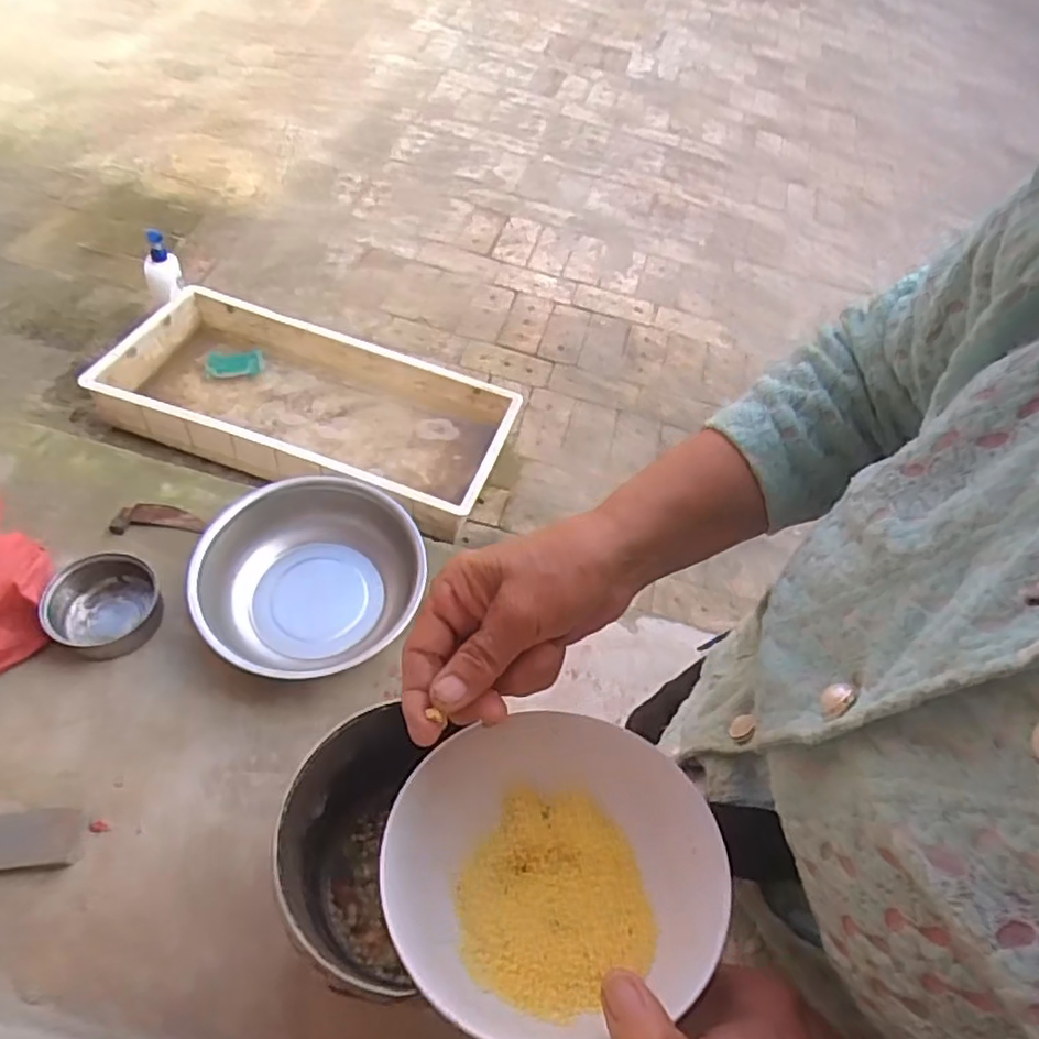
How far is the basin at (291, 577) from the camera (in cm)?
125.7
